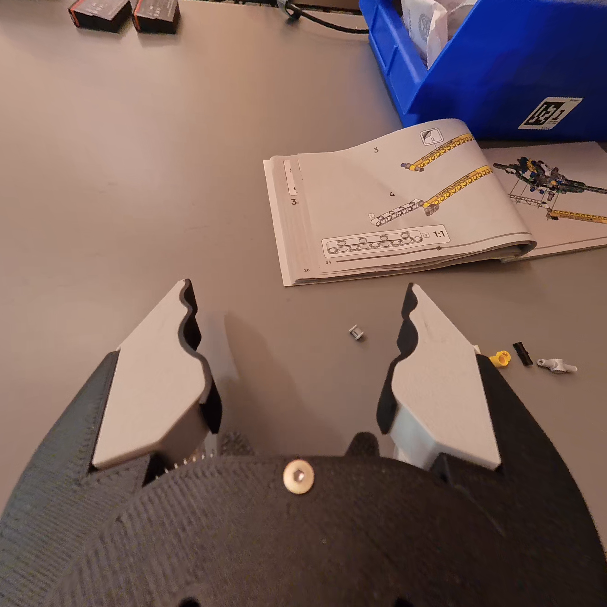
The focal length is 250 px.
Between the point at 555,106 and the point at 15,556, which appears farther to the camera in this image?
the point at 555,106

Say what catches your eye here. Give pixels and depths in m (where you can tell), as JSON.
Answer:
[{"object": "pale grey axle joiner", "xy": [556, 365], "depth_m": 0.173}, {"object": "yellow connector", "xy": [500, 358]}, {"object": "grey tabletop", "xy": [131, 164], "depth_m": 0.210}, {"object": "blue plastic bin", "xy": [492, 72], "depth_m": 0.204}, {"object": "small grey lego bush", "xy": [357, 332], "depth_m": 0.169}, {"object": "open instruction booklet", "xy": [377, 203], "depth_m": 0.210}]

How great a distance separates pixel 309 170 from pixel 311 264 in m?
0.10

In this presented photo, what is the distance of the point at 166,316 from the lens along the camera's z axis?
10.1cm

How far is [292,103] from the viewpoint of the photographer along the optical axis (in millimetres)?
263

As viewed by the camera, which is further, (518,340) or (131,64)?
(131,64)

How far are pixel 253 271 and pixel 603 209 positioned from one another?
1.105 feet

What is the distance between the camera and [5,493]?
4.85 inches

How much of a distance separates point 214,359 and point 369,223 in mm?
152

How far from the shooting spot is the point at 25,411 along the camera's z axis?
0.14m

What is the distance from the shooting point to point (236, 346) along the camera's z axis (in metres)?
0.16

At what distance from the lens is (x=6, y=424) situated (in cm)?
13.4

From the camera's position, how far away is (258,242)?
194 mm

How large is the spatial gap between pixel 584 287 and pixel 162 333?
305 millimetres

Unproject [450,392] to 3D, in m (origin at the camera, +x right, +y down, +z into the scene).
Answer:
(0.041, 0.025, 0.072)

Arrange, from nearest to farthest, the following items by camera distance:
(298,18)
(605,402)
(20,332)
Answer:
(20,332)
(605,402)
(298,18)

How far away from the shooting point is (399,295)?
0.19 m

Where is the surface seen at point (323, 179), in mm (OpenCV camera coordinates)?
(18, -108, 221)
